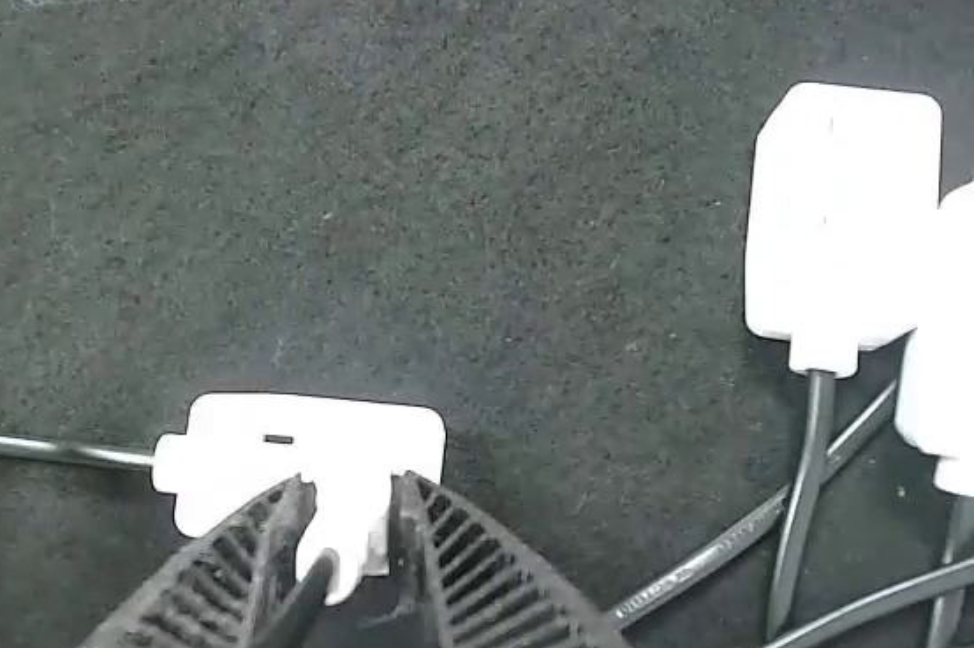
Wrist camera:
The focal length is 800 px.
Question: Seen from the wrist camera, is moving the small white connector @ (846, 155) toward the white plug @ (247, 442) a move to the right or to the left?
Answer: left

Question: Moving the white plug toward the small white connector: up or down, as seen in the picture?
Answer: up

